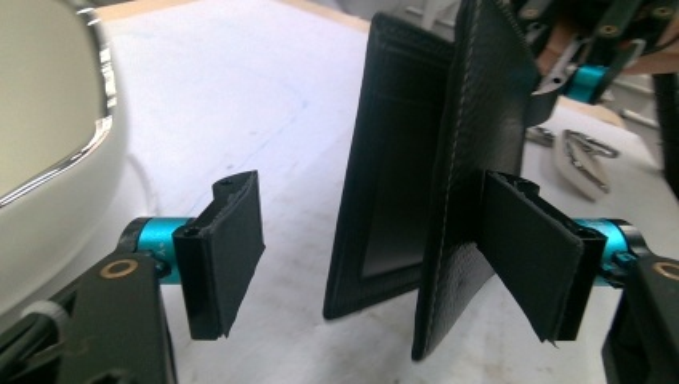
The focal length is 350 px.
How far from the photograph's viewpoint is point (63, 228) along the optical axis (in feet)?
0.293

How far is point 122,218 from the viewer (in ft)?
0.482

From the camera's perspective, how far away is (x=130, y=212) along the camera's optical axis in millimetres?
150

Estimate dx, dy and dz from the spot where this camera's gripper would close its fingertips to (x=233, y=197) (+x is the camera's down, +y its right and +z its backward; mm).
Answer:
(-6, -37, 24)

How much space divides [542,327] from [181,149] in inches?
7.70

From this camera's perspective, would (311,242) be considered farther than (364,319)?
Yes

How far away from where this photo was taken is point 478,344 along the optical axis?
15.2cm

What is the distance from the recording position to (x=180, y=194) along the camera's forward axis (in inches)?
7.03

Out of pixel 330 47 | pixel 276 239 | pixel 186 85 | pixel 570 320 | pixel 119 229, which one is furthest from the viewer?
pixel 330 47

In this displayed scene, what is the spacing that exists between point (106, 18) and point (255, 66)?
0.150m

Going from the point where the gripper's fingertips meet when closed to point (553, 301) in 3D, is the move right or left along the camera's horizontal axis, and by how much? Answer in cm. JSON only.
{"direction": "right", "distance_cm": 3.3}

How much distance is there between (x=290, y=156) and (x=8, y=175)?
0.131 m

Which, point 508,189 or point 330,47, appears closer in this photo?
point 508,189

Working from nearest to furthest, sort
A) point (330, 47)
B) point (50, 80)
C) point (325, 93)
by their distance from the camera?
point (50, 80) → point (325, 93) → point (330, 47)

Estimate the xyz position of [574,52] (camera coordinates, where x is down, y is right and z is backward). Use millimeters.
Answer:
(-77, 128, -189)

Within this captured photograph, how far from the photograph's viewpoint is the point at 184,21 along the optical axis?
337 mm

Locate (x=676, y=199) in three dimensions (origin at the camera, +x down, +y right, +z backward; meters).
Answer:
(0.006, 0.280, -0.288)

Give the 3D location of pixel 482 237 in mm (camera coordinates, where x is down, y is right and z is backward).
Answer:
(13, 39, -96)

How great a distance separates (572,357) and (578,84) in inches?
5.47

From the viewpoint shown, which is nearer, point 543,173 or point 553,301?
point 553,301

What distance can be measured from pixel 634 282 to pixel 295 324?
11.3 centimetres

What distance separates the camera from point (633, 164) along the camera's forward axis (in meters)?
0.319

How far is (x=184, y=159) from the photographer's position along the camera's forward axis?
0.650 ft

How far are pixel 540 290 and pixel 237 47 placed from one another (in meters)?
0.323

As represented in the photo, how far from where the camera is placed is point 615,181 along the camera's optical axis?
0.286 m

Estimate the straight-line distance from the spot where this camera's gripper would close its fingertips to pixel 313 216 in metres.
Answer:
0.077

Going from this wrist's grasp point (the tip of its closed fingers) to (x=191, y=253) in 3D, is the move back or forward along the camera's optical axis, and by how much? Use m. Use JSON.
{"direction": "back", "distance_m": 0.040}
